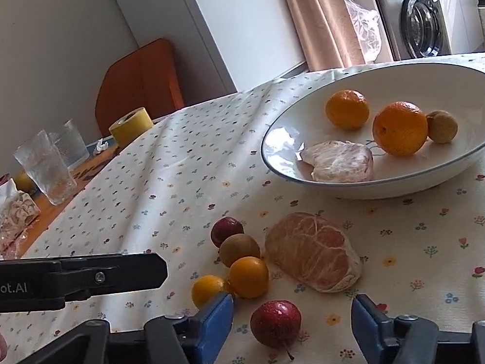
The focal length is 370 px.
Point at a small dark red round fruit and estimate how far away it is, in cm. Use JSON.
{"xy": [227, 226], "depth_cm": 26.1}
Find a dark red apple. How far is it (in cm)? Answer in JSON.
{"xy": [276, 323], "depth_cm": 17.8}
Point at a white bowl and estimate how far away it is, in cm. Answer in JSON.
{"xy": [479, 102], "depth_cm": 26.3}
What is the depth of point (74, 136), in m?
0.696
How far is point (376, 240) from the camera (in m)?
0.224
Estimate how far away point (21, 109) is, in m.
1.067
